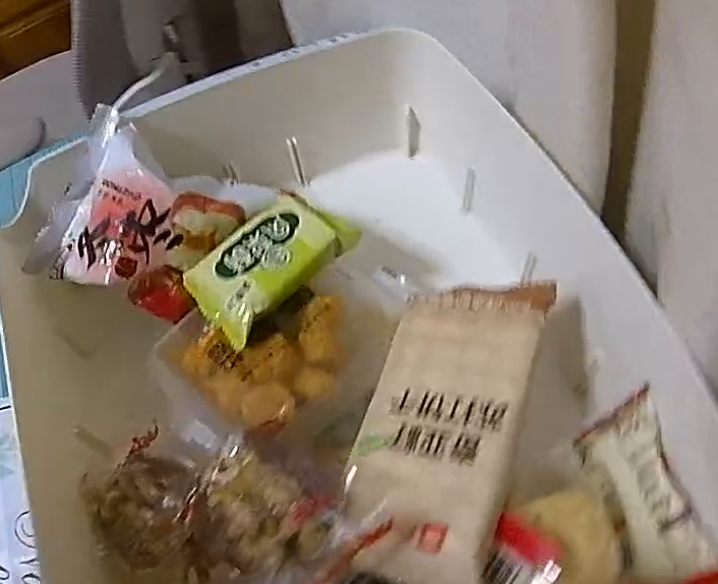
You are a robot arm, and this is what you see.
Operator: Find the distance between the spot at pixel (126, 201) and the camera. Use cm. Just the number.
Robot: 27.1
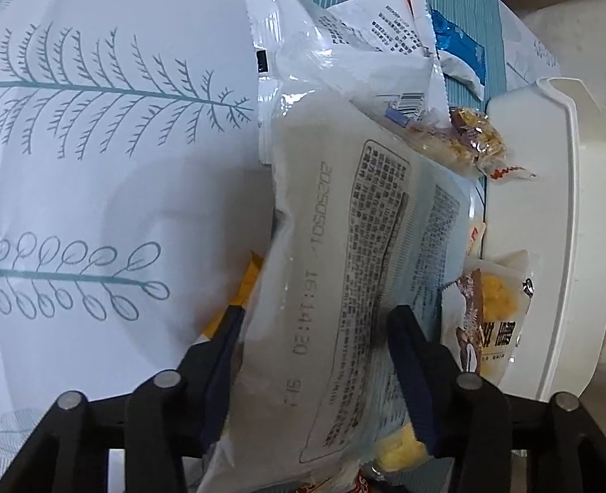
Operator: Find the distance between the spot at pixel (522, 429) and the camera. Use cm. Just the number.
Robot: 6.2
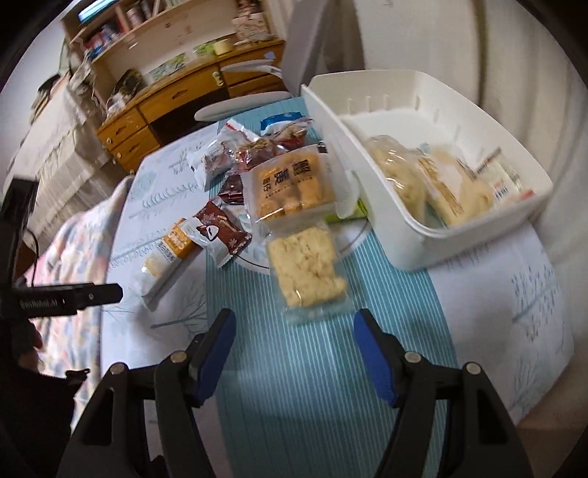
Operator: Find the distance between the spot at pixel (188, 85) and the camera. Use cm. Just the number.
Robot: 82.2
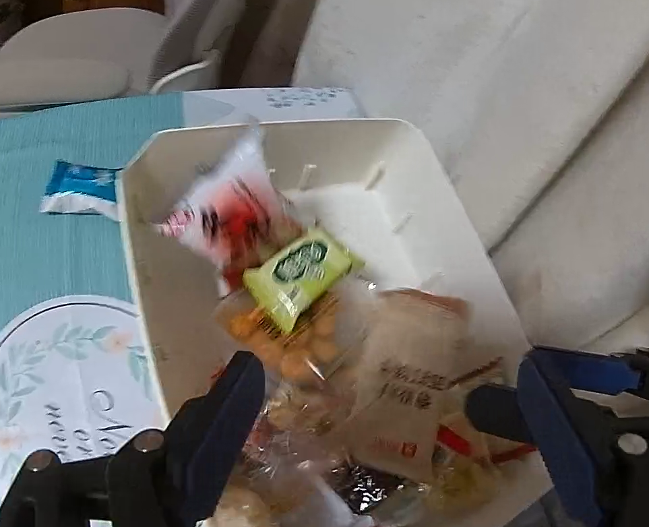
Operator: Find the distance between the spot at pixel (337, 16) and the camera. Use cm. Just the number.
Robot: 41.7
